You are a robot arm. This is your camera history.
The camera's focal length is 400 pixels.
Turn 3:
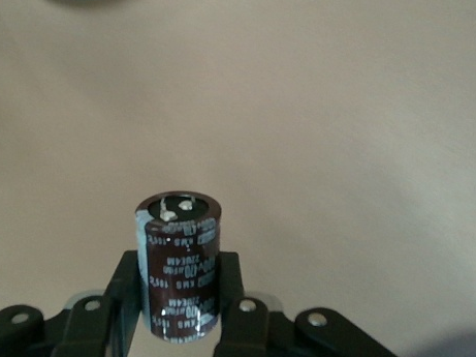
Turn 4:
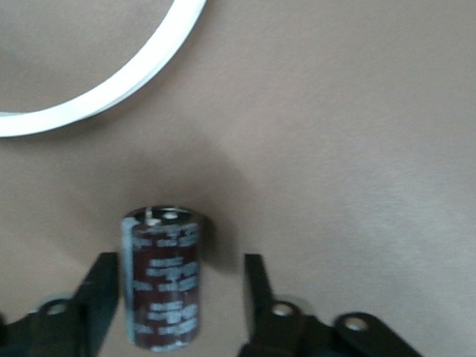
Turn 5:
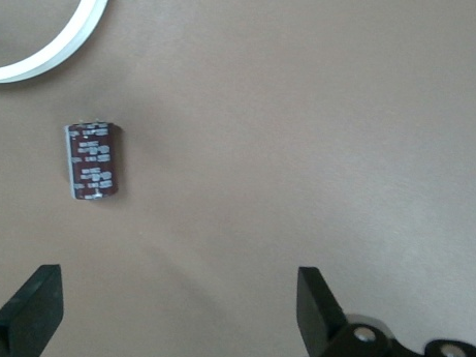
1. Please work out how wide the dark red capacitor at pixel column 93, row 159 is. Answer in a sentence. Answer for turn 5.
I'd put it at 0.027 meters.
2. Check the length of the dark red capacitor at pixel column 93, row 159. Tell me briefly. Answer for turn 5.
Approximately 0.046 meters.
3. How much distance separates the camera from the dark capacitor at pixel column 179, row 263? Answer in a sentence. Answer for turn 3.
The dark capacitor at pixel column 179, row 263 sits about 0.133 meters away.
